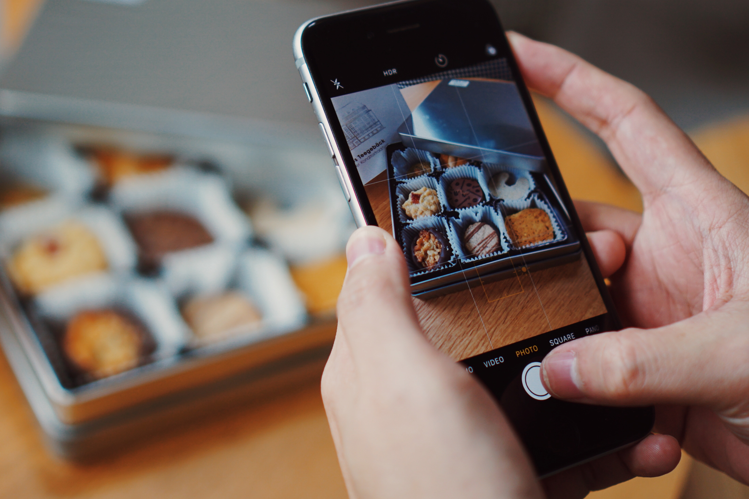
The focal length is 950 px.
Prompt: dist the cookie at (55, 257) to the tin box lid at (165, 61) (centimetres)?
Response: approx 9.8 cm

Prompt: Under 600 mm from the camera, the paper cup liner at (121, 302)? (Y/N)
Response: Y

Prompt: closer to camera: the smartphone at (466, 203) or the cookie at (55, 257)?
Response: The smartphone, by the look of it.

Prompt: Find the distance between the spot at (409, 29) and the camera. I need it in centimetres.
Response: 29.9 cm.

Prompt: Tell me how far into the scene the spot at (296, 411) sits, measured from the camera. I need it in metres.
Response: Looks like 0.356 m.

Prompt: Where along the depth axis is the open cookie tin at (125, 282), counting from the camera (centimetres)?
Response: Around 37.5 cm.

